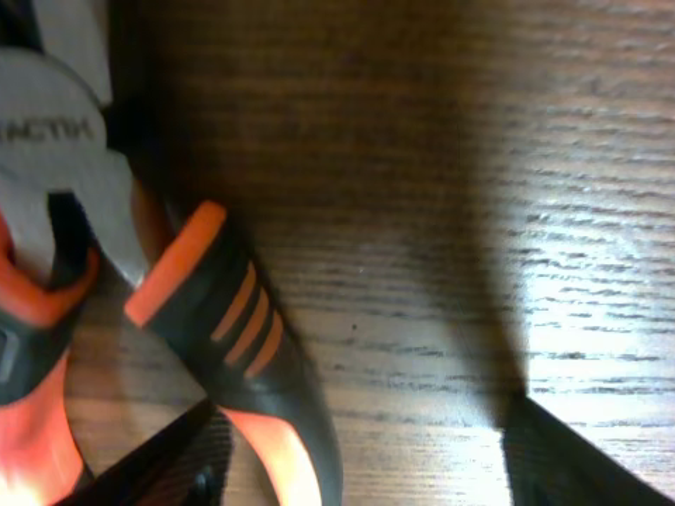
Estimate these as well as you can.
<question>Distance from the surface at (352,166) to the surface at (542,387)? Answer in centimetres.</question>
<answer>approx. 6.0 centimetres</answer>
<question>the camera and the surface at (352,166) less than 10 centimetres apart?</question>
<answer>yes</answer>
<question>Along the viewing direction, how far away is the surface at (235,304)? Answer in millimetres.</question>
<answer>approx. 67 millimetres</answer>
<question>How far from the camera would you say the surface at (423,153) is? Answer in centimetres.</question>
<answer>approx. 6.8 centimetres</answer>
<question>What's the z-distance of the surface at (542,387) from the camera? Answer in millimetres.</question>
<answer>approx. 91 millimetres</answer>
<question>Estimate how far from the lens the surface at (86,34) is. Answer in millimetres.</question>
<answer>approx. 51 millimetres</answer>
